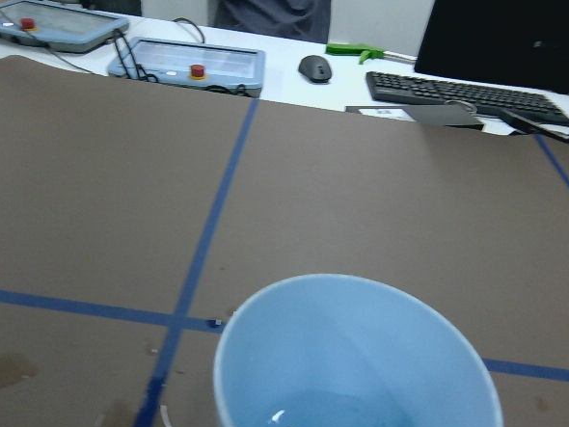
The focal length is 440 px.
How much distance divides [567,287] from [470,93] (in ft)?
1.728

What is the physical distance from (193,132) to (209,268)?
238mm

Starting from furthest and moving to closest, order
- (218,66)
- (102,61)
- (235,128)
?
1. (218,66)
2. (102,61)
3. (235,128)

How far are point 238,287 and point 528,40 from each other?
0.634 meters

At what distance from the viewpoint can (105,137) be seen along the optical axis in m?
0.495

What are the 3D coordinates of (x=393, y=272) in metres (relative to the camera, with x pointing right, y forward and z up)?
(0.094, 0.382, -0.051)

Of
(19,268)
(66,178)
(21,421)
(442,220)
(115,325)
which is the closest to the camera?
(21,421)

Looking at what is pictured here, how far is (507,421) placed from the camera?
0.918ft

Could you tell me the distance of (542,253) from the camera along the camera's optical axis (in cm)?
43.7

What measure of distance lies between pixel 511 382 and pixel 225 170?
32.4cm

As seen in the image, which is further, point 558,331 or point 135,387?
point 558,331

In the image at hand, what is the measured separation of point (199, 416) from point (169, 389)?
0.082 ft

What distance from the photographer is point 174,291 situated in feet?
1.075

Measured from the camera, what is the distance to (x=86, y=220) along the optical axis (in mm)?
378

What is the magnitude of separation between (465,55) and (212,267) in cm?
56.6

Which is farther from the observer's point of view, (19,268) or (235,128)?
(235,128)

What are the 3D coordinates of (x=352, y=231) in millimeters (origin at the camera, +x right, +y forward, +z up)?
(65, 422, -17)

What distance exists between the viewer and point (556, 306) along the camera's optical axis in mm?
377

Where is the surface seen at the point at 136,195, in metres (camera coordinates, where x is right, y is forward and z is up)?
(-0.138, 0.417, 0.017)

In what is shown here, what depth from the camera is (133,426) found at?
24.4 cm

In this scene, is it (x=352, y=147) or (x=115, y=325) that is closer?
(x=115, y=325)

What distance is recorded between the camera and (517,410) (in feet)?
0.945

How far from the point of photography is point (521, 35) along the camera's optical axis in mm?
683
